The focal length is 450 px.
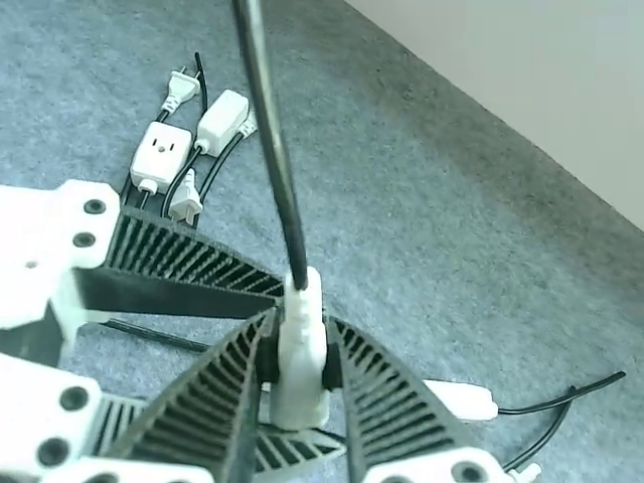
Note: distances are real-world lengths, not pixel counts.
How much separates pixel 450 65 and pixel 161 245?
437mm

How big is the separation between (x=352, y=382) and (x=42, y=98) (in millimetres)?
351

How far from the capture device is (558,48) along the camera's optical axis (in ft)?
1.353

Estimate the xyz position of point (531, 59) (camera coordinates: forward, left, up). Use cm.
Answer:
(43.3, -18.7, 17.3)

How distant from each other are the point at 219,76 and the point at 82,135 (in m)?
0.127

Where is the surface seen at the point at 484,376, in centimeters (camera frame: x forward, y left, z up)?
(32.3, -10.7, -9.6)

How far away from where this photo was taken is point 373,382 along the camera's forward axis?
0.324ft

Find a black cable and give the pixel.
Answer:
[270, 141]

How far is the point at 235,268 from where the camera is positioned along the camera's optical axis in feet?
0.466

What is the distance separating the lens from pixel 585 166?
45.9 centimetres

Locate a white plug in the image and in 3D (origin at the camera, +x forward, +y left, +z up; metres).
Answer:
(299,363), at (0.112, 0.009, -0.030)

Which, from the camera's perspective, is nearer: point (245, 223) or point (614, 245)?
point (245, 223)

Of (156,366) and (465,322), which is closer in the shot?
(156,366)

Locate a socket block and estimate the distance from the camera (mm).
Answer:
(159, 153), 316 mm

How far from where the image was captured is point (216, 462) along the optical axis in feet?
0.249

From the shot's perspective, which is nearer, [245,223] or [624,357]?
[245,223]

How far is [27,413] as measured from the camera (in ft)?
0.285

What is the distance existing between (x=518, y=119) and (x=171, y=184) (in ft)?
1.165

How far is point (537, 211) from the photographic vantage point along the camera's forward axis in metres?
0.429

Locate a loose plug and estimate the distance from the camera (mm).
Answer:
[182,88], 365 mm

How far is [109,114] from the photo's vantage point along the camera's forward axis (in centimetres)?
34.5
